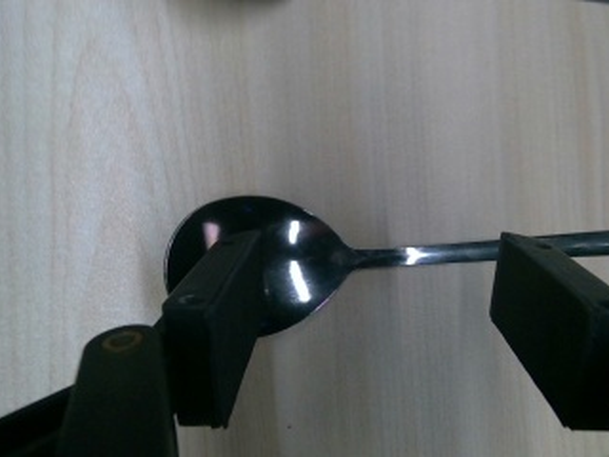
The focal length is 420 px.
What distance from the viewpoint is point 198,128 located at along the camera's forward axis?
115 millimetres

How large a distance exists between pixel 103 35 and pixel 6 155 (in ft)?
0.13

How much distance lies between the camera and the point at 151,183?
11.3 centimetres

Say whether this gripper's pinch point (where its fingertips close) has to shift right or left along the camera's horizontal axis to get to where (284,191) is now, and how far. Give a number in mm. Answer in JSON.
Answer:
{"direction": "left", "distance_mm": 24}

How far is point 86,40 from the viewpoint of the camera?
10.9cm

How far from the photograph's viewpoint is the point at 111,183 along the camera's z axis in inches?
4.40

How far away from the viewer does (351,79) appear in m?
0.12

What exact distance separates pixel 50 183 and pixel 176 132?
0.03m

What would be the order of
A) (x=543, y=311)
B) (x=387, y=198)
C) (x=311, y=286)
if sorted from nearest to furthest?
(x=543, y=311)
(x=311, y=286)
(x=387, y=198)

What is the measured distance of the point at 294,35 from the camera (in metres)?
0.12

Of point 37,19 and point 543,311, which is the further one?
point 37,19

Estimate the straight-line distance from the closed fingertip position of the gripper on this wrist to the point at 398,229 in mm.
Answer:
21

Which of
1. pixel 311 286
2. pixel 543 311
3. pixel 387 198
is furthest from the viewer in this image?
pixel 387 198

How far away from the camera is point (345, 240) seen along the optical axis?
125 millimetres

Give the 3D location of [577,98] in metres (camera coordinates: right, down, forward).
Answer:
(0.096, -0.046, 0.138)

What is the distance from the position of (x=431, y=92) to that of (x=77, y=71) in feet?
0.33

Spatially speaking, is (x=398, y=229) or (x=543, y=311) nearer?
(x=543, y=311)

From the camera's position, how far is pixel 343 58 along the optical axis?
122 millimetres

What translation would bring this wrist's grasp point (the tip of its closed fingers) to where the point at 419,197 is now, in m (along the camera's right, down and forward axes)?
(0.018, -0.016, 0.017)

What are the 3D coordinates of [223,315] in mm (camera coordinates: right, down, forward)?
(-13, 14, 70)

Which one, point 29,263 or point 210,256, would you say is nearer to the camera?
point 210,256

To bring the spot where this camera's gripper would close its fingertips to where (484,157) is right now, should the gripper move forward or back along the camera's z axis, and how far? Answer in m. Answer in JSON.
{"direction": "forward", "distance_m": 0.021}

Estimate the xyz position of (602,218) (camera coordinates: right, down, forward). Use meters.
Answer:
(0.109, -0.004, 0.143)

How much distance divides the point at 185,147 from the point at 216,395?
69 mm

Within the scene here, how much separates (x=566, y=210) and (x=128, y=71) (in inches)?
5.73

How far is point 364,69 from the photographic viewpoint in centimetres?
12.3
